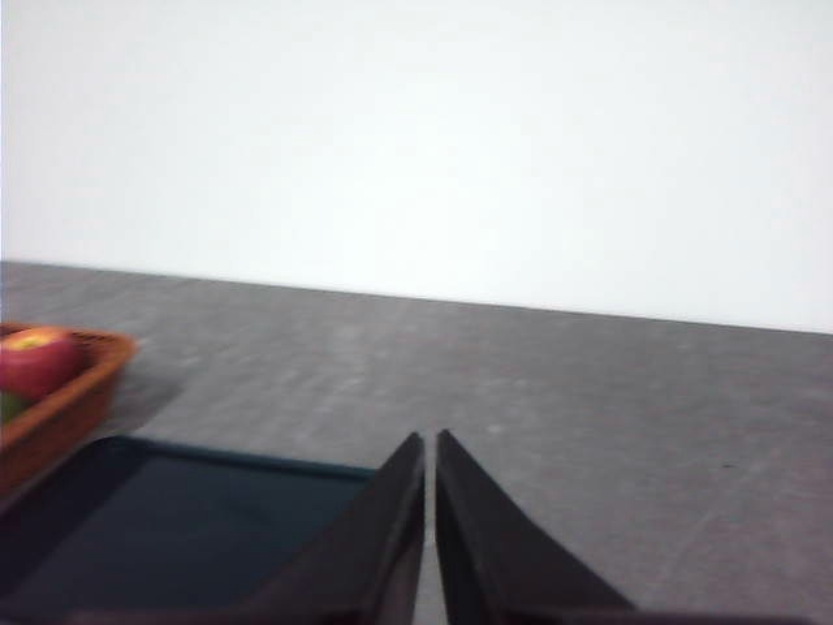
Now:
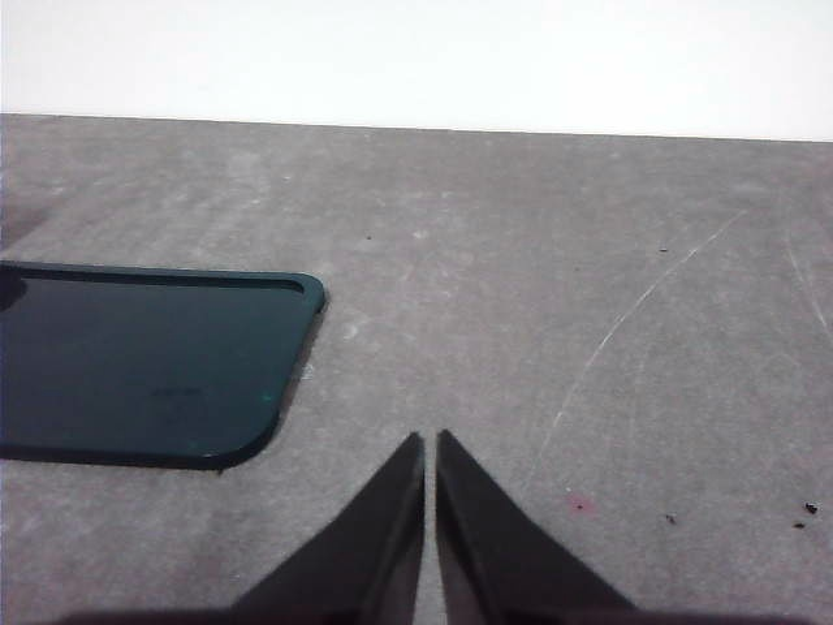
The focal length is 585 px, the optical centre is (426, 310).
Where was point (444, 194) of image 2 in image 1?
[519, 383]
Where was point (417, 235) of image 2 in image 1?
[492, 429]
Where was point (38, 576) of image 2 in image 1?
out of view
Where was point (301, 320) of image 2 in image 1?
hidden
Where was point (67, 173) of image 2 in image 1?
[198, 343]
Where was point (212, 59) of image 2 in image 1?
[325, 242]
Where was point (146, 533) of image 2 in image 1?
out of view
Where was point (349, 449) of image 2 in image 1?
out of view
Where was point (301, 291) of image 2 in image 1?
hidden
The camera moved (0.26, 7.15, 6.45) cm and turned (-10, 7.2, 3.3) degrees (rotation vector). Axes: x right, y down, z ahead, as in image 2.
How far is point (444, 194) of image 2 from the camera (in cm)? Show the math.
In image 1: (519, 383)
Lens distortion: small
With the camera's turn undone = (519, 383) rotated by (10, -7.2, -3.3) degrees = (445, 277)
Parallax in y = 277 − 194 = 83 px
Pixels from centre = 277 − 310 = -33 px
Depth = (focal length × move down − pixels from centre × move ahead) ÷ parallax = (585 × 7.15 − (-33) × 6.45) ÷ 83 = (4182.75 − (-212.85)) ÷ 83 = 4395.6 ÷ 83 = 53.0 cm
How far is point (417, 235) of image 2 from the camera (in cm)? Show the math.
In image 1: (492, 429)
Lens distortion: small
With the camera's turn undone = (492, 429) rotated by (10, -7.2, -3.3) degrees = (421, 323)
Parallax in y = 323 − 235 = 88 px
Pixels from centre = 323 − 310 = 13 px
Depth = (focal length × move down − pixels from centre × move ahead) ÷ parallax = (585 × 7.15 − 13 × 6.45) ÷ 88 = (4182.75 − 83.85) ÷ 88 = 4098.9 ÷ 88 = 46.6 cm
